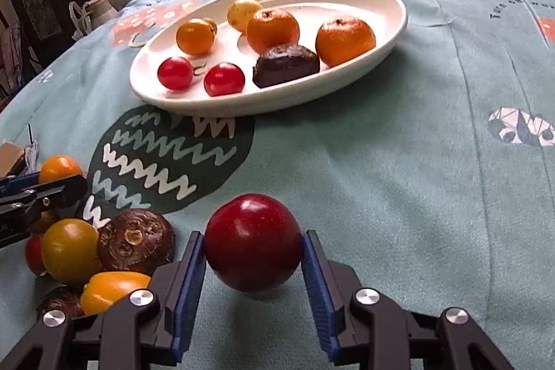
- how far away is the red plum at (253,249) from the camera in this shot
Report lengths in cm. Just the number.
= 10.5
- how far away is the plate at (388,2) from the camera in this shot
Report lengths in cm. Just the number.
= 23.2
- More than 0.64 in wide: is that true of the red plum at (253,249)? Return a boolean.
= True
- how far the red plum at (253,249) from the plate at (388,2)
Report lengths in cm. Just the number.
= 24.9
